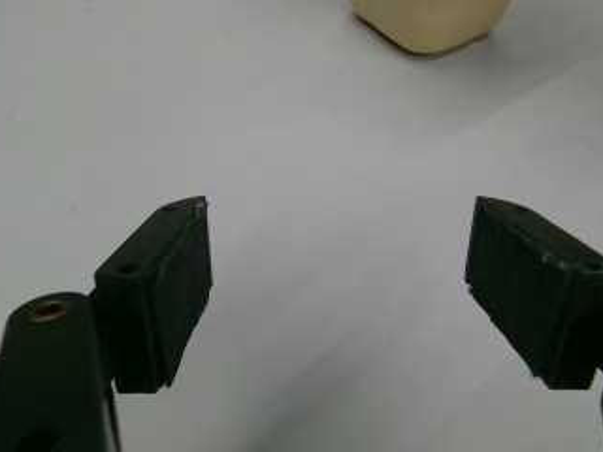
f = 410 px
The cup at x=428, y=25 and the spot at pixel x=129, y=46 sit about 7.1 inches from each other.
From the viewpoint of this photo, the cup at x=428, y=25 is 9.2 inches away.
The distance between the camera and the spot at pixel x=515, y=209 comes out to 3.7 inches.
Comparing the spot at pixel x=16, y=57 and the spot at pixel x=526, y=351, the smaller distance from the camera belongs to the spot at pixel x=526, y=351.
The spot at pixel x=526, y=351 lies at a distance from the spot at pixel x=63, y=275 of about 6.3 inches.
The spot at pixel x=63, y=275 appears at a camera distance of 6.3 inches.
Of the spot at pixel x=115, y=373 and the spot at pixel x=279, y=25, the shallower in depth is the spot at pixel x=115, y=373.
